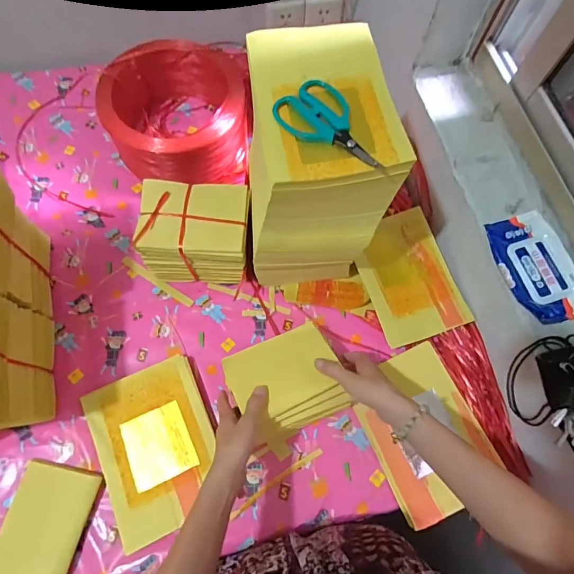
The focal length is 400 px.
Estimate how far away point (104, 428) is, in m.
0.582
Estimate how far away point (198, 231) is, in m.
0.603
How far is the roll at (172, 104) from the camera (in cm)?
76.2
